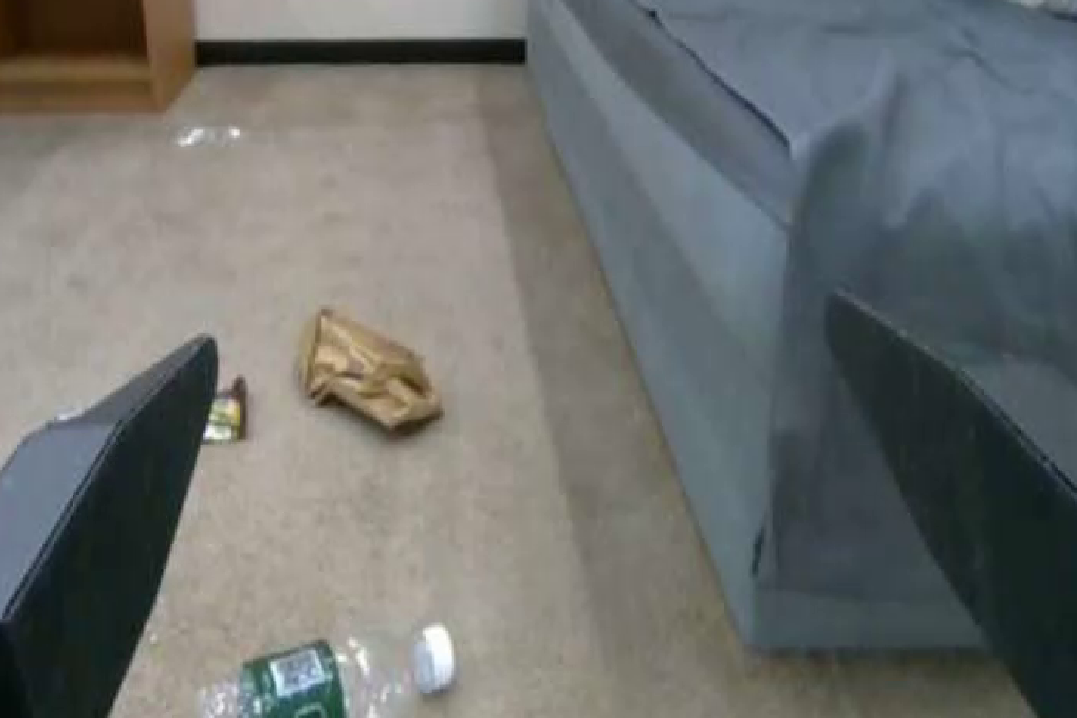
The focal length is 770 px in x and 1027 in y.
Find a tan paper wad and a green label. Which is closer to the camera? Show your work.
Tan paper wad: at (364, 374), depth ≈ 79.2 cm
Green label: at (316, 700), depth ≈ 47.4 cm
Comparison: 47.4 < 79.2
Closer: green label
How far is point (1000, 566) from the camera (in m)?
0.09
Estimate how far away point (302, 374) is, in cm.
83.2
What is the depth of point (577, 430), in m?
0.79
